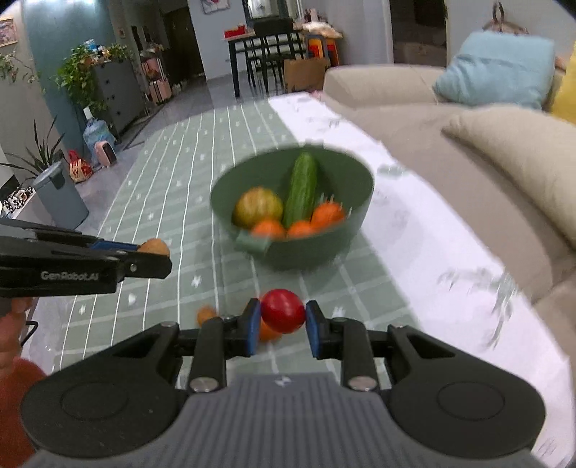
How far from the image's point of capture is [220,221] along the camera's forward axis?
0.885 ft

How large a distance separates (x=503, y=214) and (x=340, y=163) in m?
0.28

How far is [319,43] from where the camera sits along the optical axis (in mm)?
2130

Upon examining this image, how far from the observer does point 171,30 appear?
3.84 meters

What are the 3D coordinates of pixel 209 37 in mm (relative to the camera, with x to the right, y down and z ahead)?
(-1286, -3557, 3541)

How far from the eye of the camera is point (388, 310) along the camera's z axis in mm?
256

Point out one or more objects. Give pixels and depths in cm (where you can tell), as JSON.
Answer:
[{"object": "orange sleeve", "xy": [16, 403]}, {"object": "glossy red round fruit", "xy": [283, 310], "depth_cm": 13.4}]

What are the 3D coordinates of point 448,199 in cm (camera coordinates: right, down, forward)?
(25.9, -6.7, 36.4)

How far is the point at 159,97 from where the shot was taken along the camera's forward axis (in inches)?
139.91

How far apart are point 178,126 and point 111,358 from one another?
37.75 inches

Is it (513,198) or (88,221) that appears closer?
(513,198)

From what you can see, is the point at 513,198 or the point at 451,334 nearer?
the point at 451,334

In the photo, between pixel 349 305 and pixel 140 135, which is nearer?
pixel 349 305

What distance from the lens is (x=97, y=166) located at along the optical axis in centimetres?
200.2

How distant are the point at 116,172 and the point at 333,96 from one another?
1732 millimetres

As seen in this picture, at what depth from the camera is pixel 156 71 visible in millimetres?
3727

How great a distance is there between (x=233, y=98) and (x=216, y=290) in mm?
3072

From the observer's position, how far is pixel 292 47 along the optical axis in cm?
237.1
